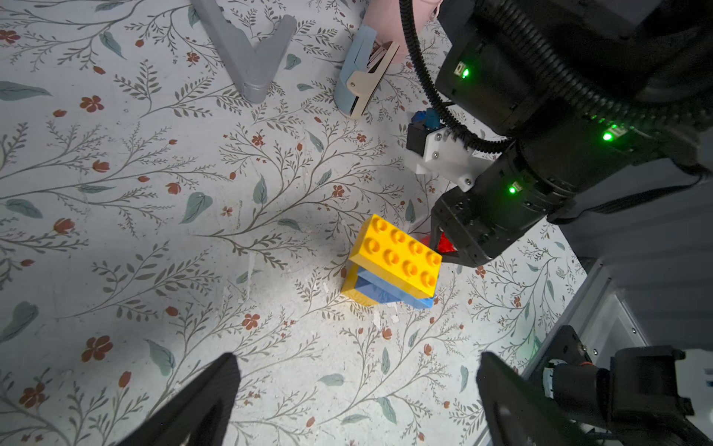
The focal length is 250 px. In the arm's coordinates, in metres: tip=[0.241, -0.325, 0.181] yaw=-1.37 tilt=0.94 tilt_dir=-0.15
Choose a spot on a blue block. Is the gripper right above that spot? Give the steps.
Blue block: at (380, 281)
Spot straight below the gripper: (282, 347)
Gap right in the image ≈ 0.054 m
Gap up in the image ≈ 0.045 m
Image right, in the arm's axes = (cos(yaw), sin(yaw)) = (cos(-1.37), sin(-1.37)) = (0.199, -0.980)
Image up, in the arm's axes = (-sin(yaw), cos(yaw)) = (0.980, 0.199)
Move = gap right × image right + gap up × image up = 0.054 × (0.199, -0.980) + 0.045 × (0.980, 0.199) = (0.055, -0.044) m
Goal = tip + move = (0.241, -0.325) + (0.055, -0.044) = (0.296, -0.369) m
Distance to move = √(0.055² + (-0.044)²) = 0.070 m
Lined up (within 0.02 m)? 0.070 ≥ 0.02, so no
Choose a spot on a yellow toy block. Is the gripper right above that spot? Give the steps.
Yellow toy block: at (387, 251)
Spot straight below the gripper: (282, 347)
Gap right in the image ≈ 0.046 m
Gap up in the image ≈ 0.059 m
Image right, in the arm's axes = (cos(yaw), sin(yaw)) = (cos(-1.37), sin(-1.37)) = (0.199, -0.980)
Image up, in the arm's axes = (-sin(yaw), cos(yaw)) = (0.980, 0.199)
Move = gap right × image right + gap up × image up = 0.046 × (0.199, -0.980) + 0.059 × (0.980, 0.199) = (0.067, -0.033) m
Goal = tip + move = (0.241, -0.325) + (0.067, -0.033) = (0.308, -0.358) m
Distance to move = √(0.067² + (-0.033)²) = 0.075 m
Lined up (within 0.02 m)? 0.075 ≥ 0.02, so no
